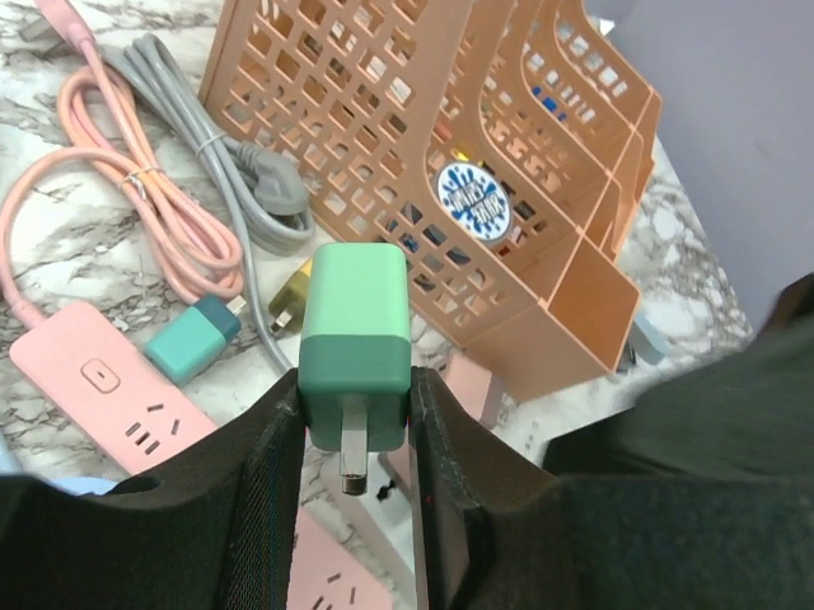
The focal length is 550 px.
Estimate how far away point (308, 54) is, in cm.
30.5
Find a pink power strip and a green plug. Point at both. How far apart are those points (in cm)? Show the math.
Pink power strip: pixel (78, 359), depth ≈ 26.4 cm
Green plug: pixel (355, 329), depth ≈ 13.2 cm
Offset in the image plane ≈ 14.2 cm
Depth offset = 26.4 - 13.2 = 13.2 cm
Distance = √(offset in the image plane² + depth offset²) = √(14.2² + 13.2²) = 19.4 cm
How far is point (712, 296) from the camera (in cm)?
60.7
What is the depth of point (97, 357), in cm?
26.8
